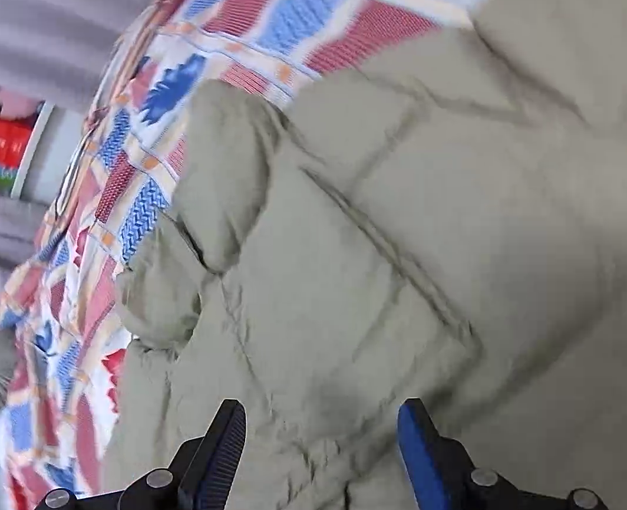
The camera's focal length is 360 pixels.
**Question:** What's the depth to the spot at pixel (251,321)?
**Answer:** Around 20.9 centimetres.

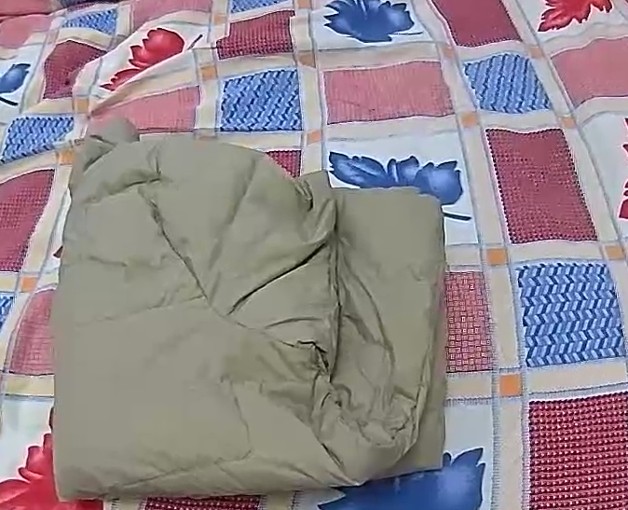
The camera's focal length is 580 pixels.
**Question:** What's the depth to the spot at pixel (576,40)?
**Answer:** Around 65.8 centimetres.

